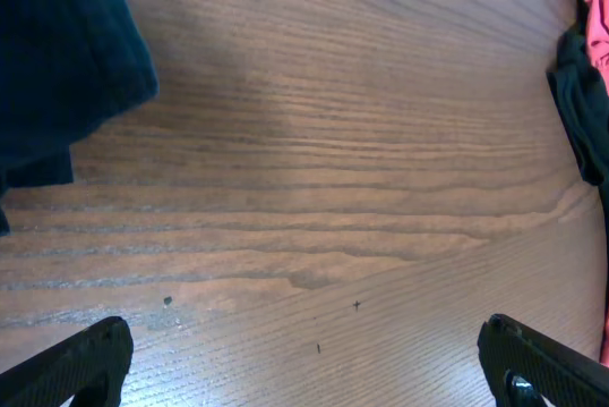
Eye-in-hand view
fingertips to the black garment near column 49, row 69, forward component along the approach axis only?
5 mm
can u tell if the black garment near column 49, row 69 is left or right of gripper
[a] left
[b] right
a
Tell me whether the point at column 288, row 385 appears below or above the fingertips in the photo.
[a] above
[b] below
b
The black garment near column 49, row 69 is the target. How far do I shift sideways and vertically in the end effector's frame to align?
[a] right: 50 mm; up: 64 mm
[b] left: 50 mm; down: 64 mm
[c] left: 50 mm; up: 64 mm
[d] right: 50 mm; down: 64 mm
c
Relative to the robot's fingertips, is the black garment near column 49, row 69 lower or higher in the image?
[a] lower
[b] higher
b
